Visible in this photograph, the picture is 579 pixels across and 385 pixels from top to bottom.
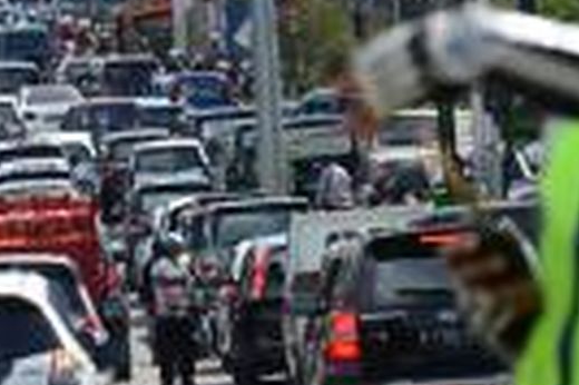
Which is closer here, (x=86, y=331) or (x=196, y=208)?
(x=86, y=331)

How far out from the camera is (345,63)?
5526 millimetres

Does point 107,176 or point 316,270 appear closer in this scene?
point 316,270

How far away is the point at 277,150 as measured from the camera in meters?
54.1

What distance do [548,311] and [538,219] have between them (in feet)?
2.00

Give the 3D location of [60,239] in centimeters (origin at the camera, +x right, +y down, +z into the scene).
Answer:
(-228, 47, 4376)

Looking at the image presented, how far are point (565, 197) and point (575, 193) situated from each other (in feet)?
0.09

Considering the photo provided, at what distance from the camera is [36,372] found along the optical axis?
23670 millimetres

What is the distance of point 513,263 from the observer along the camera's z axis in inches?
235

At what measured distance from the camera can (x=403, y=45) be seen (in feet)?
17.2

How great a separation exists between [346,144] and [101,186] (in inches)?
147

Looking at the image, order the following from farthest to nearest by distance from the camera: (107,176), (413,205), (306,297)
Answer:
(107,176) > (413,205) > (306,297)

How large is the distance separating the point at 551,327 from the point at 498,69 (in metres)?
0.66

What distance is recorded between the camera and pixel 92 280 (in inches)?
1705

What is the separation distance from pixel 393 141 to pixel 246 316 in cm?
2728

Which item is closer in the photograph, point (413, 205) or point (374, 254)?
point (374, 254)

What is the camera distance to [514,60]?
5.26 meters

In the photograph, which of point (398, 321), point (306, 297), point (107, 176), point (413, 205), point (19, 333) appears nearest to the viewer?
point (19, 333)

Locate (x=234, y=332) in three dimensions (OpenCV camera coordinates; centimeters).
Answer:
(-53, 135, 4233)

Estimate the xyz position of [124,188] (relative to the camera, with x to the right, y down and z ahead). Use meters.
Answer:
(-2.42, -0.06, 64.32)

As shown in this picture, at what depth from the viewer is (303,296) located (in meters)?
35.2

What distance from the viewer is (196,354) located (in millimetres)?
46182

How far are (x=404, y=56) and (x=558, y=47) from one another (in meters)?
0.20
